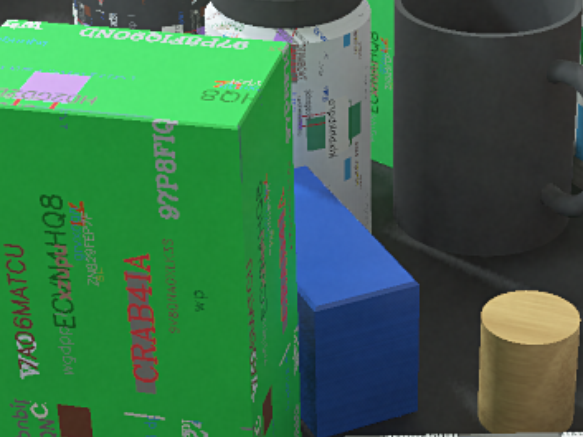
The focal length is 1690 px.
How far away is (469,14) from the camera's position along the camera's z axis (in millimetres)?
783

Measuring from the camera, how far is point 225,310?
1.773 feet

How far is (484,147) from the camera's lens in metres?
0.729

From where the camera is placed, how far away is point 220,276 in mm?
534

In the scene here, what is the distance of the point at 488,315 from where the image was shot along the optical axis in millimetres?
633

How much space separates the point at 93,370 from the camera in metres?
0.565

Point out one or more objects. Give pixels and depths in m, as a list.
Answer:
- box (126,276): 0.543 m

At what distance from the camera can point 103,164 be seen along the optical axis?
524 millimetres

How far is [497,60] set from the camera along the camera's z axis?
2.324ft
